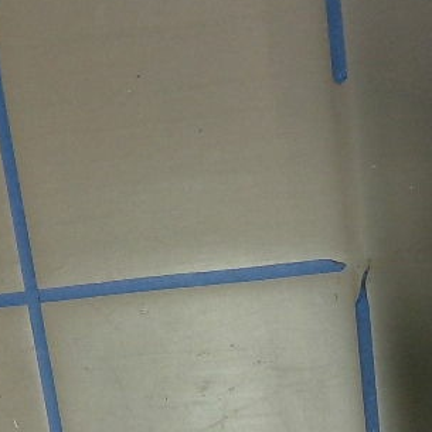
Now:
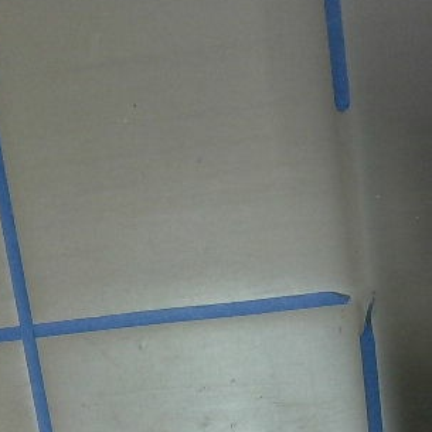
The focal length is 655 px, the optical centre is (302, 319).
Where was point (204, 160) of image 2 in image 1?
[206, 130]
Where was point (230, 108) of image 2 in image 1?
[231, 79]
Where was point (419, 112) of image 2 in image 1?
[415, 85]
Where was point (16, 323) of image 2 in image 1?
[21, 288]
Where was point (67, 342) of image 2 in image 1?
[71, 307]
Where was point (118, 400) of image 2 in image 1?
[120, 364]
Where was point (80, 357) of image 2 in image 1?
[83, 322]
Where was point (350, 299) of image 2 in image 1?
[346, 267]
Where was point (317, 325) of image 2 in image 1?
[314, 291]
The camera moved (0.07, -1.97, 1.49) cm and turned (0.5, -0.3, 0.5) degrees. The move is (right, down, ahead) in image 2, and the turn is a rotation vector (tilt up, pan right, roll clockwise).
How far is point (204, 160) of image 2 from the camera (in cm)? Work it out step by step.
Same point in image 1: (206, 130)
Lens distortion: small
With the camera's turn undone = (206, 130) rotated by (-0.5, 0.3, -0.5) degrees = (208, 137)
Parallax in y = 137 - 160 = -23 px
Pixels from centre = 137 - 319 = -182 px
Depth = (focal length * move down - pixels from centre * move ahead) / parallax = (655 * (-1.97) - (-182) * 1.49) / (-23) = (-1290.35 - (-271.18)) / (-23) = -1019.17 / (-23) = 44.3 cm
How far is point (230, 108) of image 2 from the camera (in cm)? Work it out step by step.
Same point in image 1: (231, 79)
Lens distortion: small
With the camera's turn undone = (231, 79) rotated by (-0.5, 0.3, -0.5) degrees = (233, 86)
Parallax in y = 86 - 108 = -22 px
Pixels from centre = 86 - 319 = -233 px
Depth = (focal length * move down - pixels from centre * move ahead) / parallax = (655 * (-1.97) - (-233) * 1.49) / (-22) = (-1290.35 - (-347.17)) / (-22) = -943.18 / (-22) = 42.9 cm
